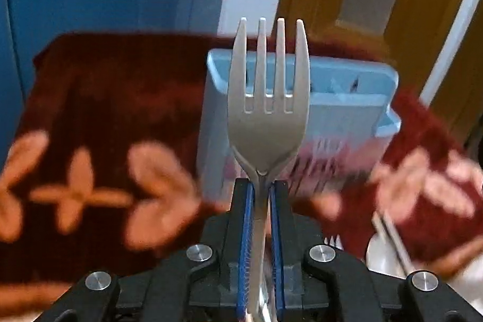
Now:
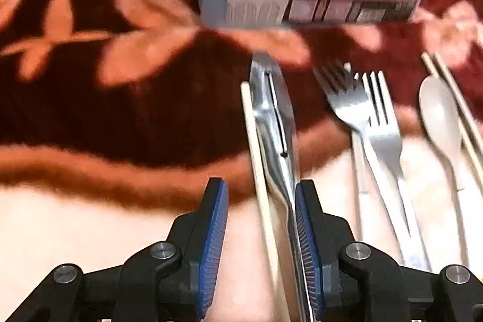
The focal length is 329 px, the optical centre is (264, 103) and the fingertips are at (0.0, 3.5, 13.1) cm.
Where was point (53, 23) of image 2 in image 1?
[77, 177]
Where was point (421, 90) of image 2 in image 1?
[368, 248]
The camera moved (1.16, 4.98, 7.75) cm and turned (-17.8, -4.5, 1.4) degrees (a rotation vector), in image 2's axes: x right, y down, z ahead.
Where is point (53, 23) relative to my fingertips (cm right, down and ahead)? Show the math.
In image 1: (77, 177)
Lens distortion: too large to triangulate
Depth by eye ≈ 21.6 cm
Right of the camera ≈ -16.7 cm
Down from the camera ≈ -6.3 cm
Offset = (right, down, depth) − fingertips = (-16.7, -6.3, 21.6) − (0.0, 3.5, 13.1) = (-16.7, -9.8, 8.5) cm
Is that point where the fingertips would close? no
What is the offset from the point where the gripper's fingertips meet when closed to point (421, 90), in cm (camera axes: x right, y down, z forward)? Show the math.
In image 1: (368, 248)
Lens distortion: too large to triangulate
Depth by eye ≈ 19.8 cm
Right of the camera ≈ 10.3 cm
Down from the camera ≈ -0.9 cm
Offset = (right, down, depth) − fingertips = (10.3, -0.9, 19.8) − (0.0, 3.5, 13.1) = (10.3, -4.4, 6.7) cm
Is that point where the fingertips would close? no
